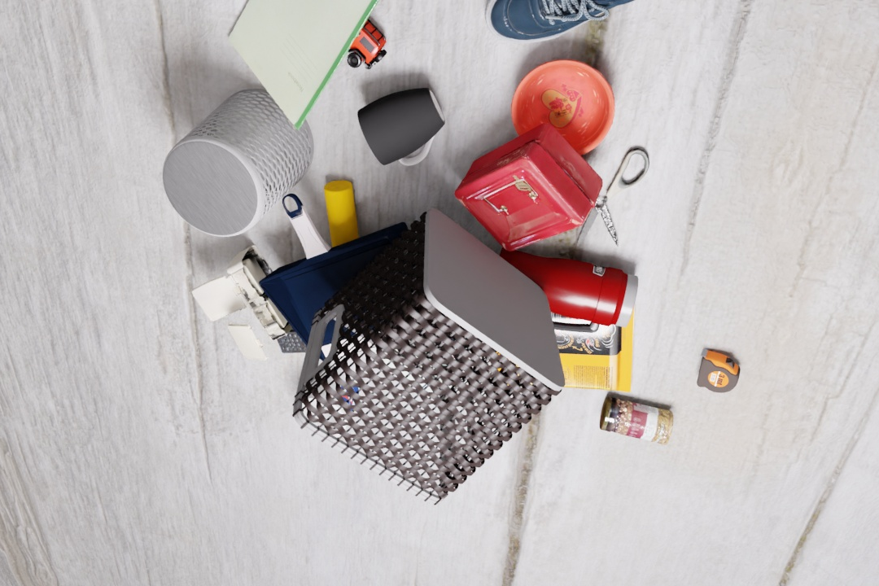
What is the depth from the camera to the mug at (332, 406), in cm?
132.7
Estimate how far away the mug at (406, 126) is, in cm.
102.3
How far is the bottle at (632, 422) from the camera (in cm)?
120.7
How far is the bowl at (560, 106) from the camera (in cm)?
96.6
